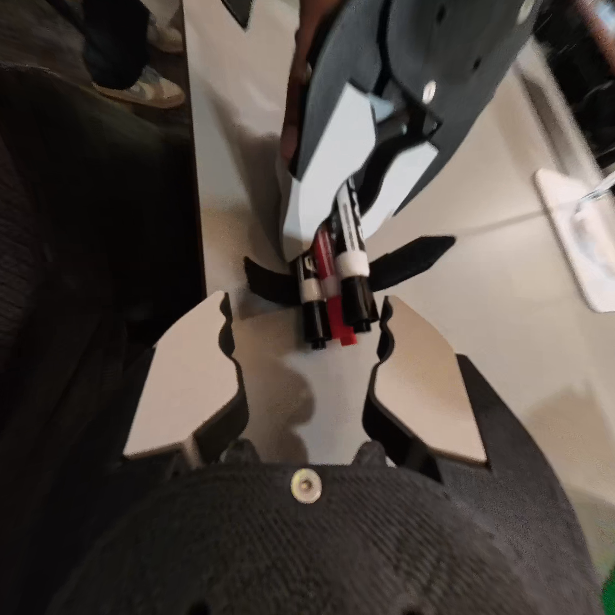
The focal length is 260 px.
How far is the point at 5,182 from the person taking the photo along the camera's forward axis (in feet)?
0.384

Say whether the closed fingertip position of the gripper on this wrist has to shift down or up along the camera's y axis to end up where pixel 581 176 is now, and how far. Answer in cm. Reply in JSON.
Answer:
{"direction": "up", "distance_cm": 23.7}

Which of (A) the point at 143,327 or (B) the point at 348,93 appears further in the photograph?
(A) the point at 143,327

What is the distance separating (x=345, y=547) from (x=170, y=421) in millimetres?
48

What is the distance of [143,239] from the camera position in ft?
0.731

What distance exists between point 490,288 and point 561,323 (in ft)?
0.391

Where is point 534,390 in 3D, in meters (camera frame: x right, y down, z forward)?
(0.216, 0.079, 0.245)

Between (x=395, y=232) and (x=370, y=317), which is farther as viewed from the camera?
(x=395, y=232)

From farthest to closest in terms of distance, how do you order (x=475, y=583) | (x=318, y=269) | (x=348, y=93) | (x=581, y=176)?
(x=581, y=176) > (x=318, y=269) > (x=348, y=93) > (x=475, y=583)

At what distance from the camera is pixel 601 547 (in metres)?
0.221

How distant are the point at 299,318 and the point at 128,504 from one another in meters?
0.125

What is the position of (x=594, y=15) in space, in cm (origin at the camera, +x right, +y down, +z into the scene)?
(134.7, -136.8, 121.0)

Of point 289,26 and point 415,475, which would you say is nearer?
point 415,475

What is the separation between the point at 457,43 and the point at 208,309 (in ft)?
0.472

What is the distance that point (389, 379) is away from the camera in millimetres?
79

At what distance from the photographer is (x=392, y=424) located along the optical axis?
2.66 inches

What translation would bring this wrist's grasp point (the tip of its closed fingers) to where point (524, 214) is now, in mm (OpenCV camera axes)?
(287, -116, 195)

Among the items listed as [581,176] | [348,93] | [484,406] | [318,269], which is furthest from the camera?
[581,176]

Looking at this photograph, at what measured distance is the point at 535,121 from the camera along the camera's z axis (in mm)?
460

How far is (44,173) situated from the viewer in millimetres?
177

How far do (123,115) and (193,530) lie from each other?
1.042 ft

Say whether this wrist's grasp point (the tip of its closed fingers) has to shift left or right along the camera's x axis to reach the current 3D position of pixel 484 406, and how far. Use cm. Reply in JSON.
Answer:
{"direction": "right", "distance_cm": 4.9}

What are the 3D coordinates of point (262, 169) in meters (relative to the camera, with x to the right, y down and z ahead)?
(-0.033, -0.101, 0.189)

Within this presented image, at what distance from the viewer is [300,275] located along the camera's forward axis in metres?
0.158

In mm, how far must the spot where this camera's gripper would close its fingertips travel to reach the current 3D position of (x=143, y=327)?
163

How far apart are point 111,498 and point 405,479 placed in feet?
0.193

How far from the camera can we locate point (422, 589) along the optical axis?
39 mm
